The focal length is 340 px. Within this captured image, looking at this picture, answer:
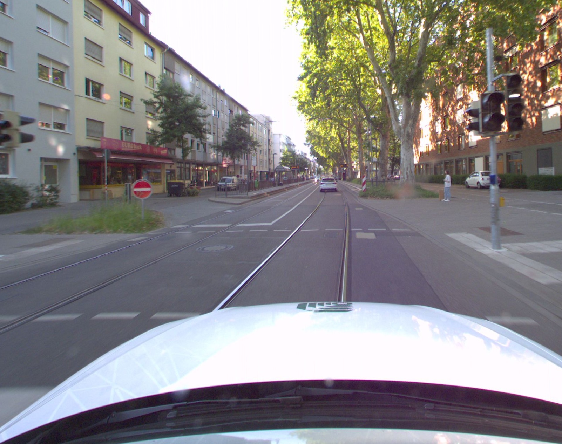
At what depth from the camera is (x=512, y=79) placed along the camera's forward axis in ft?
18.8

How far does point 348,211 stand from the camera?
1425cm

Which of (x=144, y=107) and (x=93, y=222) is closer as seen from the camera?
(x=93, y=222)

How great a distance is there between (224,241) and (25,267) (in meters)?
3.73

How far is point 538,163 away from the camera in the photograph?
23695 millimetres

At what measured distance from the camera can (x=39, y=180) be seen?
21170 mm

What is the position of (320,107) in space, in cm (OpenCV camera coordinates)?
(601, -1672, 4825)

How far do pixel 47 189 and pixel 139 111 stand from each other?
522 inches

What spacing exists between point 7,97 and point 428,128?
49444 mm

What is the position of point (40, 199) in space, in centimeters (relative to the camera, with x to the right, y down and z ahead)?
(-1268, -136, 1987)

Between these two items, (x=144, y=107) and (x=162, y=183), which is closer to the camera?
(x=144, y=107)

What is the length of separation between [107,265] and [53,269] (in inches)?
34.5

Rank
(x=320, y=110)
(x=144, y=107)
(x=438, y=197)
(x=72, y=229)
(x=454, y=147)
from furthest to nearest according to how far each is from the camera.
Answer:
(x=320, y=110) > (x=454, y=147) > (x=144, y=107) > (x=438, y=197) > (x=72, y=229)

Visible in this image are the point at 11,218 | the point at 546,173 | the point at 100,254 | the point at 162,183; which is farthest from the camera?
the point at 162,183

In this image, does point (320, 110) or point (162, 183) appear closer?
point (162, 183)

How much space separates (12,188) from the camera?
17.8 metres

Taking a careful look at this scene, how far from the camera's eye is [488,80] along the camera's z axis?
20.3ft

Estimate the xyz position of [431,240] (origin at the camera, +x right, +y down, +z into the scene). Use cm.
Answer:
(362, 43, 788)

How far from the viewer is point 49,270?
674cm

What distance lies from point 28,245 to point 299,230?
6917mm

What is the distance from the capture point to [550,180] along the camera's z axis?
20256mm

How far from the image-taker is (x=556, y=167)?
20209mm

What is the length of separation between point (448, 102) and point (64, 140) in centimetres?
4117
